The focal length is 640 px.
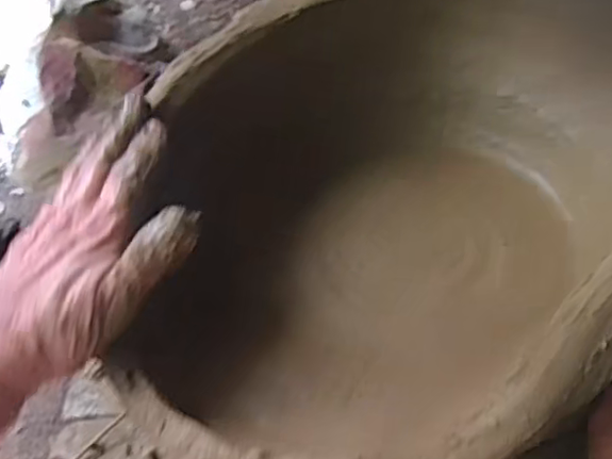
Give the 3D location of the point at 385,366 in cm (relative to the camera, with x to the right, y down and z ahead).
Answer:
(4.8, 8.1, 36.8)

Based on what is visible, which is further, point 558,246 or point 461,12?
point 461,12

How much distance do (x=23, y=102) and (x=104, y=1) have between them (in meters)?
0.287

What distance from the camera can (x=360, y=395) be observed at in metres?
0.349

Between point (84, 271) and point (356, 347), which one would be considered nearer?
point (84, 271)

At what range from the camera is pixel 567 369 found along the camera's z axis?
0.254 m

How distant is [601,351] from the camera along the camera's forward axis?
258mm

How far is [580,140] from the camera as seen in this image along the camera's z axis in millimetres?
433

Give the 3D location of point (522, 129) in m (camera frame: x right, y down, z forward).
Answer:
(0.164, -0.075, 0.474)

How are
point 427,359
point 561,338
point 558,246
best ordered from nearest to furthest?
1. point 561,338
2. point 427,359
3. point 558,246

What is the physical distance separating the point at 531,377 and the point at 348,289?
0.176 metres

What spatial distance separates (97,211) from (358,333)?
16.4 centimetres

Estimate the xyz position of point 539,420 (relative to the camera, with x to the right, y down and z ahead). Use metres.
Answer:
(0.096, 0.078, 0.248)

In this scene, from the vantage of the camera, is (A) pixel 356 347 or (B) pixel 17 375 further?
(A) pixel 356 347

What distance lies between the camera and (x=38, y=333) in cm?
29.4

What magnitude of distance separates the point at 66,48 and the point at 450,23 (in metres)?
1.015

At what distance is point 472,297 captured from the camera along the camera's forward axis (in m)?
0.401

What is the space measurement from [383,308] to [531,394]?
0.160m

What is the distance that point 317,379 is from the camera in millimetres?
361

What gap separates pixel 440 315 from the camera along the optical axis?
39.5 centimetres

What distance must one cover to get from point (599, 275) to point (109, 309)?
22.4 centimetres

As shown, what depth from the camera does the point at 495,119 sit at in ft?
1.617

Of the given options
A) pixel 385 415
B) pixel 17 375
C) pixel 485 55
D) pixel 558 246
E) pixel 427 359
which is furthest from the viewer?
pixel 485 55
